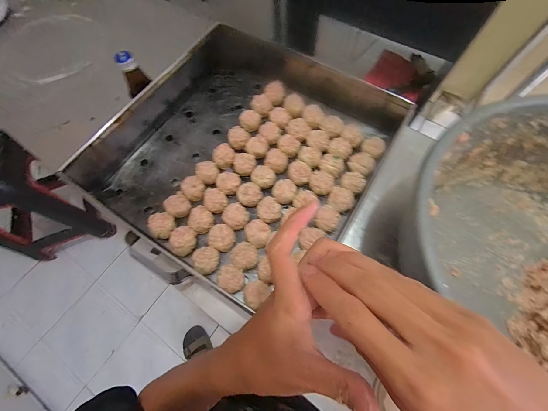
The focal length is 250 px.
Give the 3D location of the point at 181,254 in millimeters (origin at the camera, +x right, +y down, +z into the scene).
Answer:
(-140, 74, 373)

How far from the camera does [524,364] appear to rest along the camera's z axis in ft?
0.43

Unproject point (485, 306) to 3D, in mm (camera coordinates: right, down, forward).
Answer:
(310, 148, 360)

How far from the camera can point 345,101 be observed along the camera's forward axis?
49.0 cm

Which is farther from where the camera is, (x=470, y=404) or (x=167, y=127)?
(x=167, y=127)

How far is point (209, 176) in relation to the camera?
41.8 cm

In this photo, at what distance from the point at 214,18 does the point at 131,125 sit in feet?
6.57

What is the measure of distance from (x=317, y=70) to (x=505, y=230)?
42.9 centimetres

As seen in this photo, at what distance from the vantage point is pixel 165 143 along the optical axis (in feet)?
1.50

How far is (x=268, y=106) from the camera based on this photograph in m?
0.47

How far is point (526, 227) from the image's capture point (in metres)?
0.41

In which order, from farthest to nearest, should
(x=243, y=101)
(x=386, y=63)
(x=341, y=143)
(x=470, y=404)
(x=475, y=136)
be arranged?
(x=386, y=63) → (x=243, y=101) → (x=341, y=143) → (x=475, y=136) → (x=470, y=404)

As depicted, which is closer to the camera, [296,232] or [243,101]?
[296,232]

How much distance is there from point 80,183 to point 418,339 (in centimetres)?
46.5

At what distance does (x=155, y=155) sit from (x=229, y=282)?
10.94 inches

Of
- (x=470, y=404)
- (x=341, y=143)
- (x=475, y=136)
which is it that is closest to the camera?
(x=470, y=404)

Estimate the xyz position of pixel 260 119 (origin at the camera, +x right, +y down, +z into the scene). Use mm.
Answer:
(-26, -166, 474)

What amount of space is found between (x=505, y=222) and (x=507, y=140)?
142mm

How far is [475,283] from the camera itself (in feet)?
1.22

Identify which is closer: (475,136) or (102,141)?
(475,136)

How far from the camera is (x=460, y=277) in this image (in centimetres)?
37.4

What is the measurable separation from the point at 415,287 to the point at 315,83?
0.44 meters

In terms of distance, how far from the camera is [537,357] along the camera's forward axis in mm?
316
